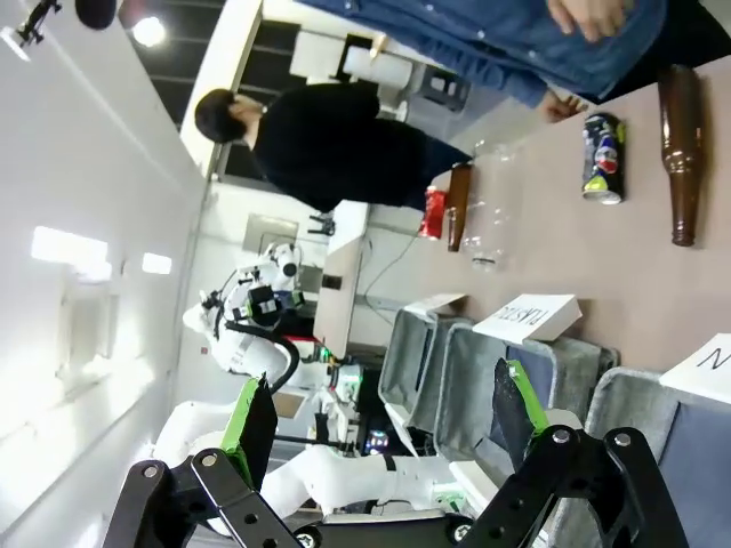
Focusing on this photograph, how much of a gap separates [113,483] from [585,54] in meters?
4.205

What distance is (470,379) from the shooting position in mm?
675

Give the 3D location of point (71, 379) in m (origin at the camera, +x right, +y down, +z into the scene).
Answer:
(-2.007, 0.663, 2.287)

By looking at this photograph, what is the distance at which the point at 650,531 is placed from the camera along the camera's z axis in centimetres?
6.0

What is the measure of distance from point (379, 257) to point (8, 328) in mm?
2091

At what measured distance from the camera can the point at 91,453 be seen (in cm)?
257.8

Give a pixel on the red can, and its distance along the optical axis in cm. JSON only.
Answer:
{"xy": [434, 212], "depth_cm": 102.3}

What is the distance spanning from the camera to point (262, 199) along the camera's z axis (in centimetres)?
552.7

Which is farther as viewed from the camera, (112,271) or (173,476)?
(112,271)

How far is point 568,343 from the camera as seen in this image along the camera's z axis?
0.457 metres

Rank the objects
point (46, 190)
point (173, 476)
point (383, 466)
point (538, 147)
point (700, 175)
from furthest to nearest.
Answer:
point (46, 190) > point (383, 466) > point (538, 147) > point (700, 175) > point (173, 476)

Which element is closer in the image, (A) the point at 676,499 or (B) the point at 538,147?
(A) the point at 676,499

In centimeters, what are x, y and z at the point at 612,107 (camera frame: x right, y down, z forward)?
(33.8, -23.9, 46.5)

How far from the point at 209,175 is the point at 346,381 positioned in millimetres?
4402

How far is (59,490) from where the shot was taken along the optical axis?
203.4 centimetres

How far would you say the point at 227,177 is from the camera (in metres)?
5.391

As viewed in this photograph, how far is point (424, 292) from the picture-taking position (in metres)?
1.066

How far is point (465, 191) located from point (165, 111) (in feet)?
11.416
